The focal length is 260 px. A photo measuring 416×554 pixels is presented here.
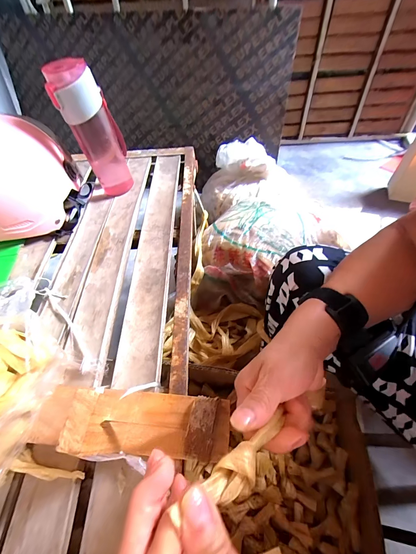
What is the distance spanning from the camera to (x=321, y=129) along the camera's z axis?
5.403 ft

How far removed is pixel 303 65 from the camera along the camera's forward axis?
1.417 metres

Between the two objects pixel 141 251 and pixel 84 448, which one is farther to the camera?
pixel 141 251

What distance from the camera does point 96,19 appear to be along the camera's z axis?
985mm

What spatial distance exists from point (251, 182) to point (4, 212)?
0.798 m

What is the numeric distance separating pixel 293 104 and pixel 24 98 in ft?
4.640

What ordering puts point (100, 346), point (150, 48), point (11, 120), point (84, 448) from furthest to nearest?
point (150, 48), point (11, 120), point (100, 346), point (84, 448)

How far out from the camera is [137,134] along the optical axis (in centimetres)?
113.3

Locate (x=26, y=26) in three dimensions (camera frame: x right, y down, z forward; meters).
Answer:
(-0.720, -0.993, 1.025)

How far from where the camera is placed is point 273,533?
0.345 metres

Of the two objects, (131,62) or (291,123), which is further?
(291,123)

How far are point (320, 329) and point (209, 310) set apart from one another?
458 millimetres

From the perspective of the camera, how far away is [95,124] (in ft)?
1.491

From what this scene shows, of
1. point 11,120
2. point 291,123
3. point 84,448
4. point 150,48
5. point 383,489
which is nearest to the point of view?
point 84,448

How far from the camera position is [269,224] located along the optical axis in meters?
0.665

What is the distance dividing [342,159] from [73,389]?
1.760m

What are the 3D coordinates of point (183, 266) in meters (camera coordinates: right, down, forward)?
(-0.041, -0.018, 0.434)

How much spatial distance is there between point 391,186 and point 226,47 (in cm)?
93.0

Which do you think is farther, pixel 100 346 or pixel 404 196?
pixel 404 196

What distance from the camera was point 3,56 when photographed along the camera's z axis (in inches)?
46.51

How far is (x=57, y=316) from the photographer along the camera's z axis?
382mm

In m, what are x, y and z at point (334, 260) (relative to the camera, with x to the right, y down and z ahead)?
(0.173, -0.023, 0.354)

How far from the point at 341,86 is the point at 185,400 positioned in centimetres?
202.8
